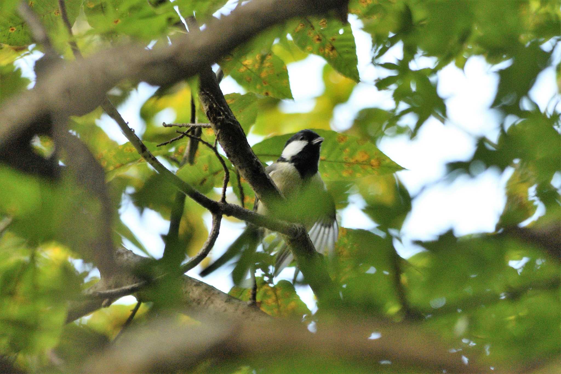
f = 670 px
Prompt: What depth does the camera see the thick tree branch located at [263, 186] at? In centimeters, please. Leave out the unit.
Response: 46.5

Prompt: the green leaf located at [336, 156], width
In centimeters, please. Leave out the unit.
Response: 3.6

Prompt: What does the green leaf located at [336, 156] measure lengthwise? In centimeters, please. Leave out the unit.
Response: 11.7

Prompt: How far from the camera would you say the small branch fork located at [219, 159] is? In centimeters, please. Leave out the unit.
Response: 44.5

